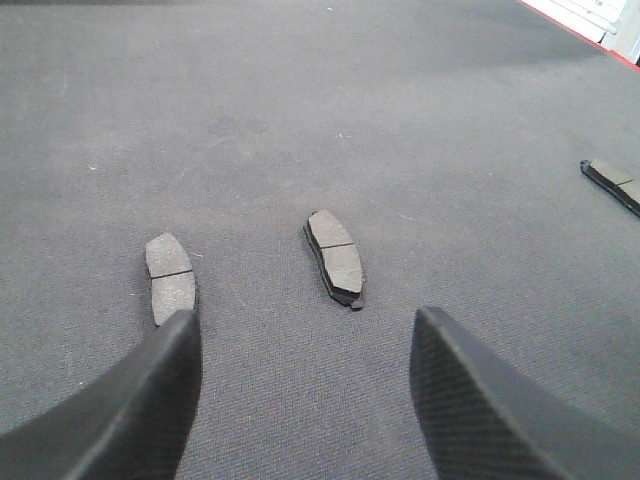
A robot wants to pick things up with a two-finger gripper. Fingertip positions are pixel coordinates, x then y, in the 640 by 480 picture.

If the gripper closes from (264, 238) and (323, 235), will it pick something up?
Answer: No

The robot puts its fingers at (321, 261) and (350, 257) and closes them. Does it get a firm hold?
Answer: No

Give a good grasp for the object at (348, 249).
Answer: [[305, 260], [363, 252]]

